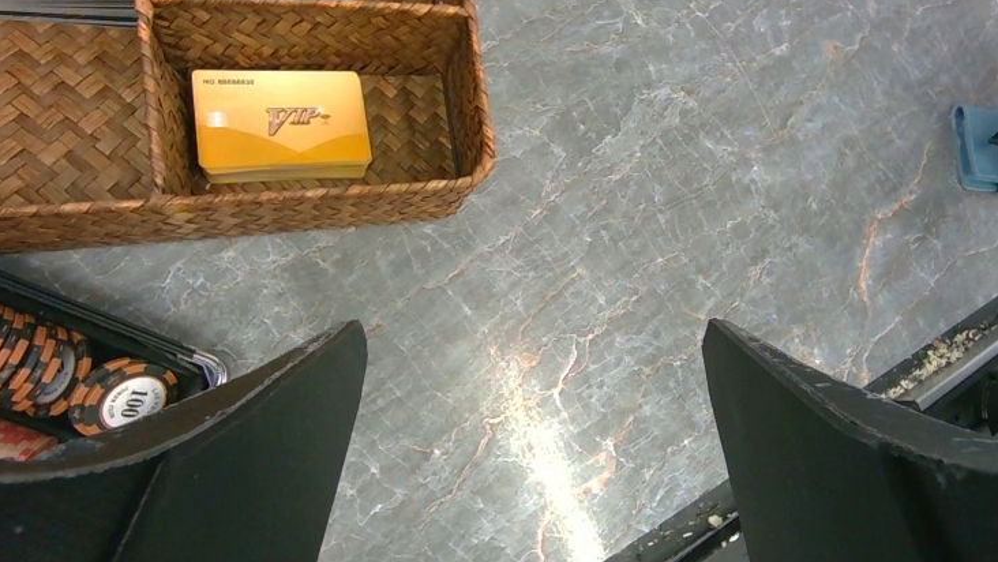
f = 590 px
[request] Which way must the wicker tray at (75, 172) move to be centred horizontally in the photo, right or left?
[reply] right
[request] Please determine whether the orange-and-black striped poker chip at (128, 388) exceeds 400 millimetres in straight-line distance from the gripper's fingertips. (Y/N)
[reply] N
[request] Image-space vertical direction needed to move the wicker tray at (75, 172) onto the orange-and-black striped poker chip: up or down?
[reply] down
